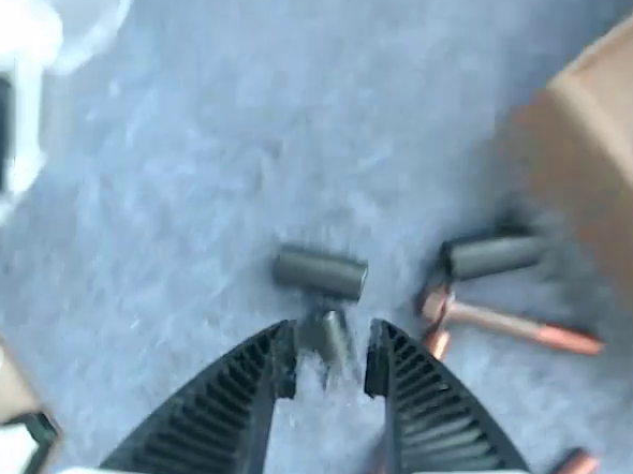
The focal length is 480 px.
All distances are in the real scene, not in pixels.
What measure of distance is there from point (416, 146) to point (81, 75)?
0.474 ft

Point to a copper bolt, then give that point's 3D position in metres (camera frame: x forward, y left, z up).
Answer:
(506, 322), at (0.187, -0.075, -0.033)

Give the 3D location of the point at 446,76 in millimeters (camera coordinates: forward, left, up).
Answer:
(208, -56, 69)

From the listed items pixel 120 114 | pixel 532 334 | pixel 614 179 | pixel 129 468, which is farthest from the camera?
pixel 120 114

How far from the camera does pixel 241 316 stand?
0.196 m

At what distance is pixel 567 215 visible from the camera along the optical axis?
0.655 feet

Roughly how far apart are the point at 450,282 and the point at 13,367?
0.177 metres

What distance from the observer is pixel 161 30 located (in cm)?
21.1

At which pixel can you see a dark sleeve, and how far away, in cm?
[319, 272], 18.3 cm

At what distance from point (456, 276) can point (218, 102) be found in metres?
0.122

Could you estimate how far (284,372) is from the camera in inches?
4.51

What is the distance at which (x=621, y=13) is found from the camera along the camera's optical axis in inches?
8.35

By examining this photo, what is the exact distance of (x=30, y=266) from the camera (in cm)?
19.9

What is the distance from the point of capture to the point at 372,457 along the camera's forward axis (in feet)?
0.622

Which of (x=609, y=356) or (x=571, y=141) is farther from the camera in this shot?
(x=609, y=356)

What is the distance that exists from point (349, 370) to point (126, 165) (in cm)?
12.4

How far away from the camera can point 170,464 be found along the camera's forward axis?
79 mm

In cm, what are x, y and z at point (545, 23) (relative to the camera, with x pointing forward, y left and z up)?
(21.1, -10.1, 9.4)
